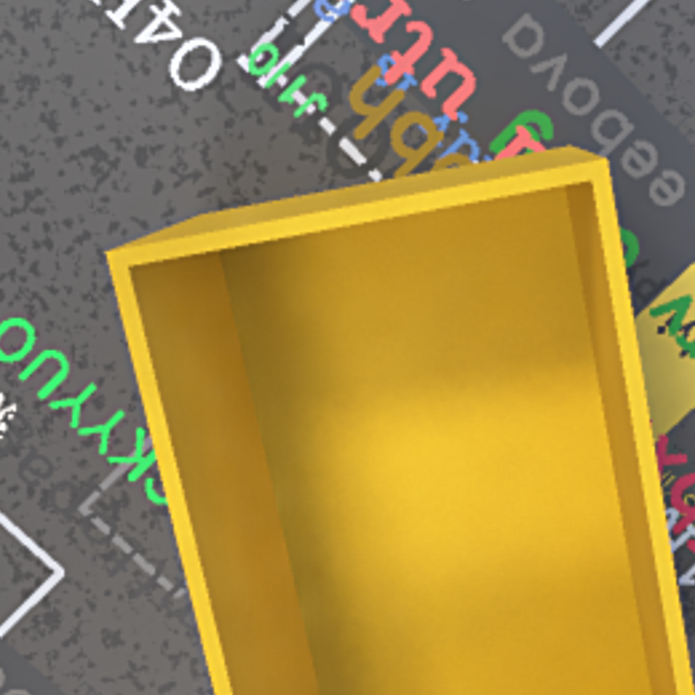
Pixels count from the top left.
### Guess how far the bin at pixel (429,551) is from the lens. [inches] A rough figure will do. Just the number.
9

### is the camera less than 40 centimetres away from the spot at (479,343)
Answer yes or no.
Yes

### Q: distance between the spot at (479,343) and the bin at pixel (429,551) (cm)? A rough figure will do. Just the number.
4

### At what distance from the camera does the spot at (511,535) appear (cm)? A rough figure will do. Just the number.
21

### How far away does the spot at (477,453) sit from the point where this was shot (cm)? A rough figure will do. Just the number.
21

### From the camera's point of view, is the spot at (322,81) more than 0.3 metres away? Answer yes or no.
No

